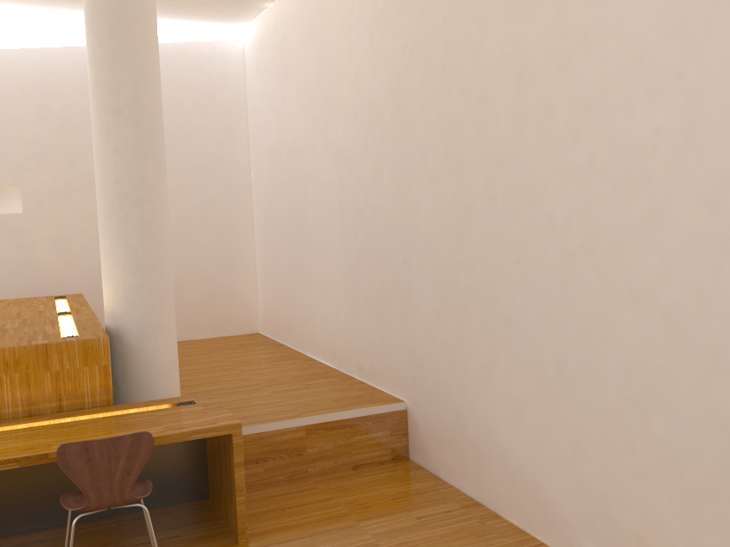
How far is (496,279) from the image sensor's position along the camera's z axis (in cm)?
384

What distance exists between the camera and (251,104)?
797 centimetres

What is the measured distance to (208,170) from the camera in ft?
26.3

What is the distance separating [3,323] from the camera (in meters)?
5.07

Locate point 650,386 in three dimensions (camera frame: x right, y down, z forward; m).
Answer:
(1.08, 0.43, 2.88)

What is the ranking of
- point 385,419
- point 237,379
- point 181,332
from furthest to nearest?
point 181,332 → point 237,379 → point 385,419

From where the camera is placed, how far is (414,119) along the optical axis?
455 centimetres

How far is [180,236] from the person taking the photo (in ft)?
26.1

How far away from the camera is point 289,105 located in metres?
6.78

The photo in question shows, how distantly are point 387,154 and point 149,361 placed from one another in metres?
1.97

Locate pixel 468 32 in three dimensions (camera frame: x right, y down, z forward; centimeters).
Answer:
(53, -124, 391)

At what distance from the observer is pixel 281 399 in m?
5.19

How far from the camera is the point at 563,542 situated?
348 centimetres

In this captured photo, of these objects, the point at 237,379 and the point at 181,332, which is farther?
the point at 181,332

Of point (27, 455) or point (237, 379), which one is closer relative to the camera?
point (27, 455)

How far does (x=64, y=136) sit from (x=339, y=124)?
10.7 ft

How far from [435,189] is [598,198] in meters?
1.41

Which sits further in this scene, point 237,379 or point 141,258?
point 237,379

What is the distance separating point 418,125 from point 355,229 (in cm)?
124

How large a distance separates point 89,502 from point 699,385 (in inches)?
98.0

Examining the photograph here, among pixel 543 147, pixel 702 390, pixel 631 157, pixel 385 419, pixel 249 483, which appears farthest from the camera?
pixel 385 419

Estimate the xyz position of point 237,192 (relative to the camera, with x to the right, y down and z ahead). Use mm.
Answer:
(-1353, -857, 8149)

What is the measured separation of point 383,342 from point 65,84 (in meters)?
4.40
